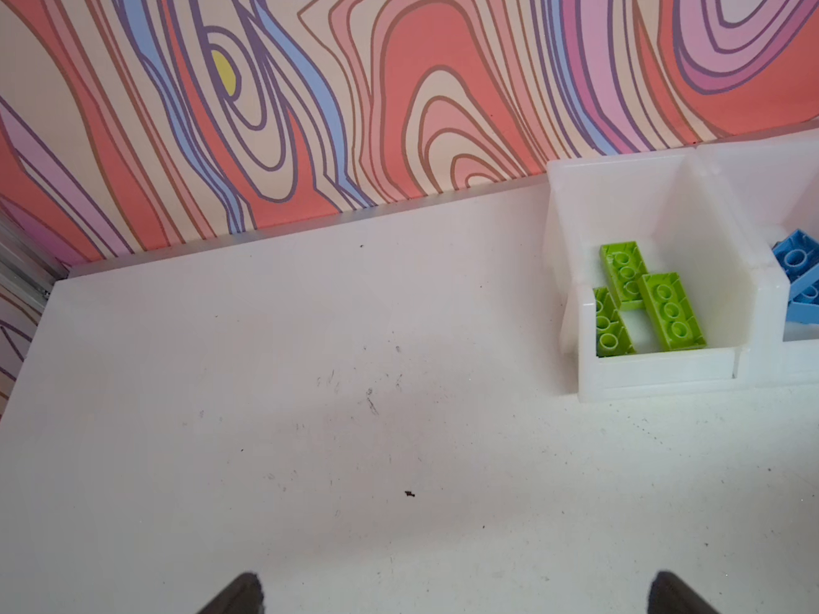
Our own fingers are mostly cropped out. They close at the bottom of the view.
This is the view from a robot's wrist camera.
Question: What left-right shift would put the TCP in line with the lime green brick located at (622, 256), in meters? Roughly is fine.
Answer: 0.15 m to the right

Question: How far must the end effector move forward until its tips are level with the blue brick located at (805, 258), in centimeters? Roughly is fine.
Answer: About 24 cm

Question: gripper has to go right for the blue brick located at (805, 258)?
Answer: Yes

